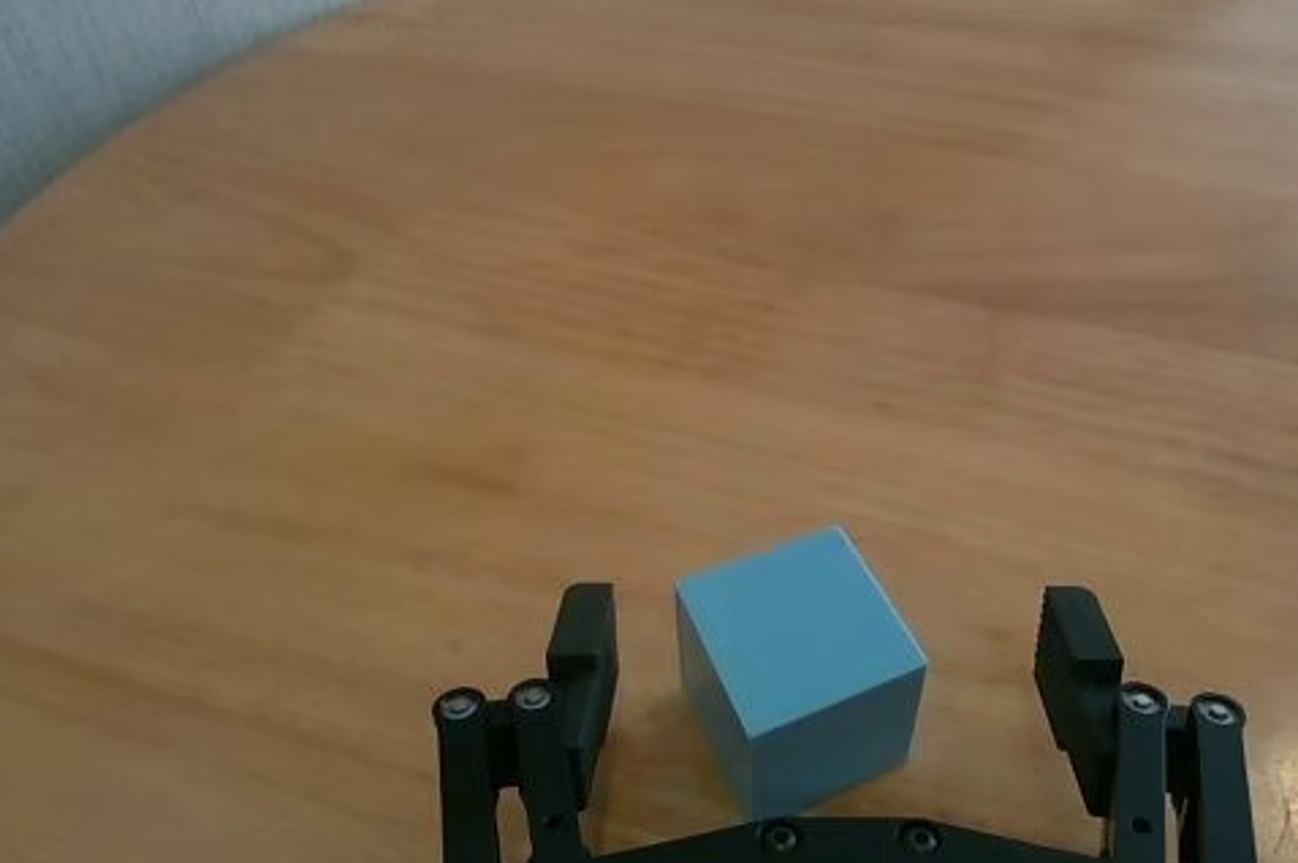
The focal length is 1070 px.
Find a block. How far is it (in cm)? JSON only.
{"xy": [799, 666], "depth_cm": 15.9}
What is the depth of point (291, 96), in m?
0.356
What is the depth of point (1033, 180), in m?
0.315
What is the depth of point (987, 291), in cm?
27.6
